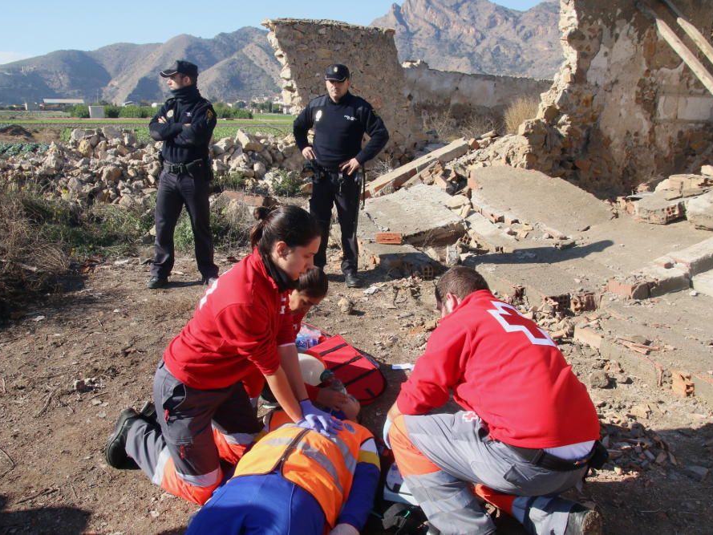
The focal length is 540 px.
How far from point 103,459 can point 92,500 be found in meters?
0.29

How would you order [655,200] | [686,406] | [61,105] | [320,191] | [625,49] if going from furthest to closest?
1. [61,105]
2. [625,49]
3. [655,200]
4. [320,191]
5. [686,406]

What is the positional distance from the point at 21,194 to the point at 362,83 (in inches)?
250

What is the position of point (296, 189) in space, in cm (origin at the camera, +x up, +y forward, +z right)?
(127, 884, -98)

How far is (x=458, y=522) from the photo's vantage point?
2.07m

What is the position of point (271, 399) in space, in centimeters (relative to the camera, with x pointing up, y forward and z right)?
(-77, 316, -50)

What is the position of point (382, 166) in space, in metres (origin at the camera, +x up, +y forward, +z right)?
(1.91, 10.22, 0.49)

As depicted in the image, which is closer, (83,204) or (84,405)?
(84,405)

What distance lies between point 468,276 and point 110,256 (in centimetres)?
473

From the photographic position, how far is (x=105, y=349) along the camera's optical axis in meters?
3.85

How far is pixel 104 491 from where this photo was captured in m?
2.55

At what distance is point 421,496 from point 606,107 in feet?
25.6

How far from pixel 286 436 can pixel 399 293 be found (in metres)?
2.87

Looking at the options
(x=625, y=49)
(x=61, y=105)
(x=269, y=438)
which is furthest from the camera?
(x=61, y=105)

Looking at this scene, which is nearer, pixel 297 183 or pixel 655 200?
pixel 655 200

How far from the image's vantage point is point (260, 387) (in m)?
2.76

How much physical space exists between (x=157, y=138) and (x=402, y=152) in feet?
22.5

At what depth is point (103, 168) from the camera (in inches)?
320

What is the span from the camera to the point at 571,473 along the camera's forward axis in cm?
200

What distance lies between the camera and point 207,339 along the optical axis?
225 cm

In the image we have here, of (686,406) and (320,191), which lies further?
(320,191)

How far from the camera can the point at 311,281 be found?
113 inches

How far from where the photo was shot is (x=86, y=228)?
6340 mm
